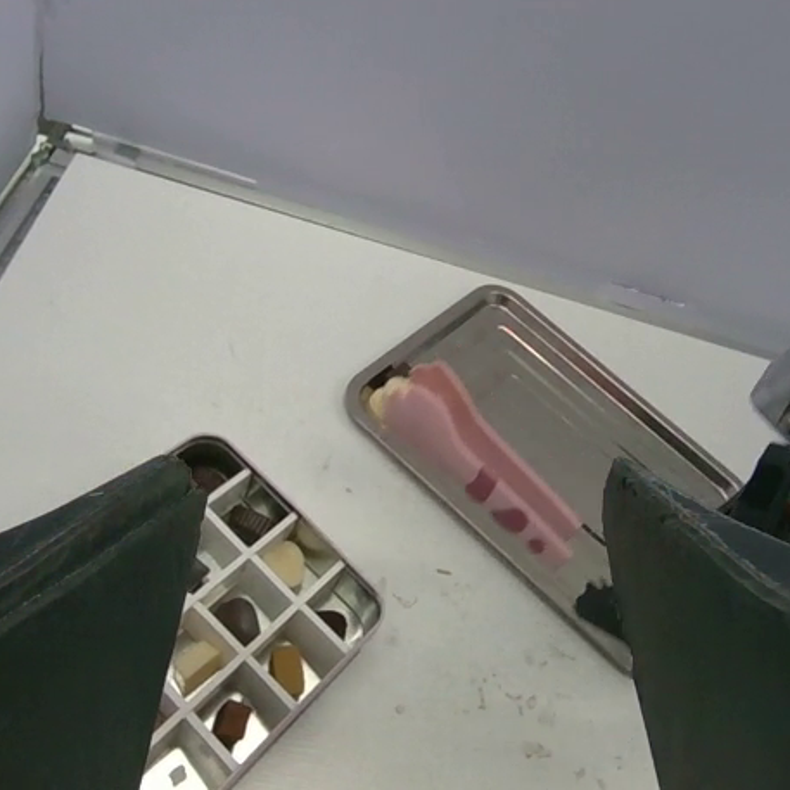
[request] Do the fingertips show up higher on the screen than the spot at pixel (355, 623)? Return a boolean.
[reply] True
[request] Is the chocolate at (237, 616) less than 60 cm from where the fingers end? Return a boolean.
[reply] True
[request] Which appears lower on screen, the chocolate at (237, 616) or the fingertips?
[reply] The chocolate at (237, 616)
